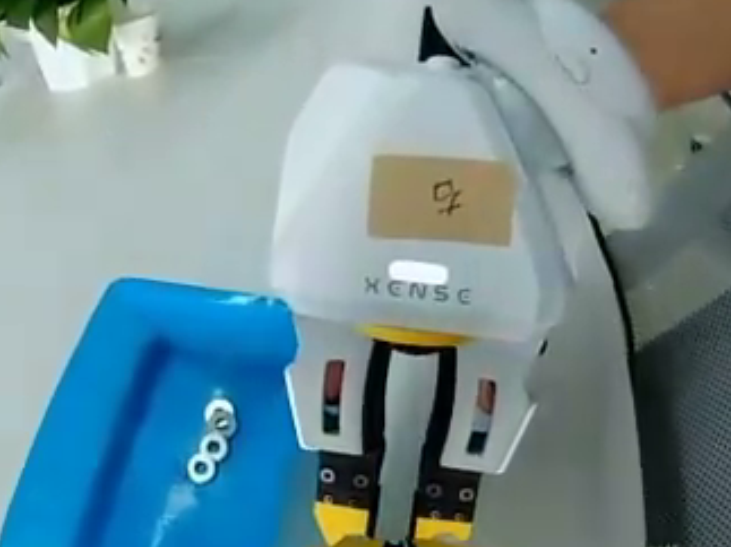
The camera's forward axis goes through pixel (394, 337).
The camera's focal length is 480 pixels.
Provide the 3D position vector of the tan sticker in the camera's frame, axes x right, y up, z backward, in m. -> (0.010, 0.022, -0.079)
